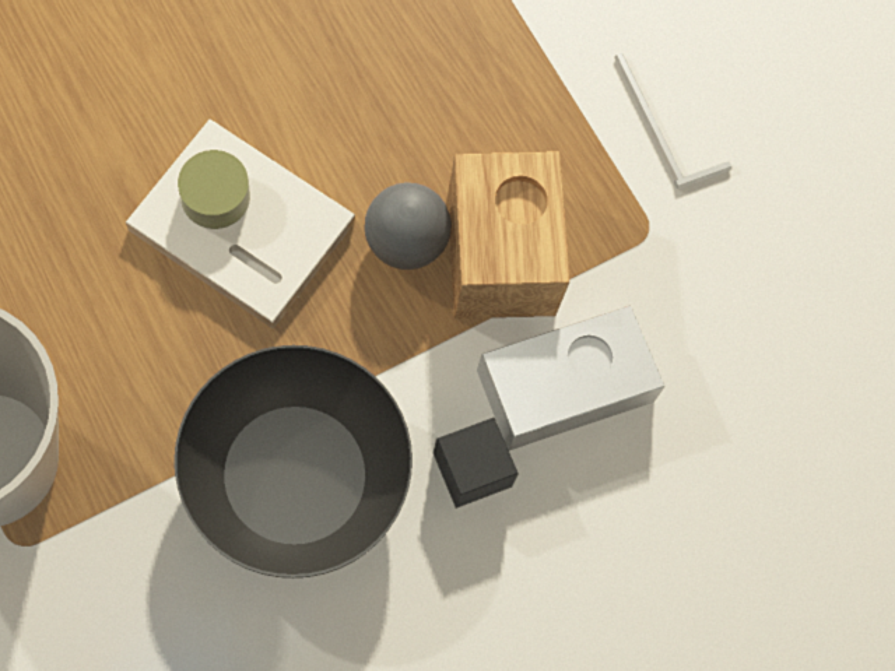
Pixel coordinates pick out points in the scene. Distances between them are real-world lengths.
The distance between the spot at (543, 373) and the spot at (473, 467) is 5.3 cm.
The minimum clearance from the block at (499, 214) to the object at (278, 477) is 5.4 cm.
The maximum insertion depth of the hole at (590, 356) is 0.3 cm.
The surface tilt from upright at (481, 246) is 90°.
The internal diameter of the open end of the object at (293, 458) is 9.9 cm.
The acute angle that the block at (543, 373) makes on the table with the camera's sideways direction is 20°.
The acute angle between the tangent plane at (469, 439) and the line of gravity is 90°.
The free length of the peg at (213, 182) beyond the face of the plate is 1.7 cm.
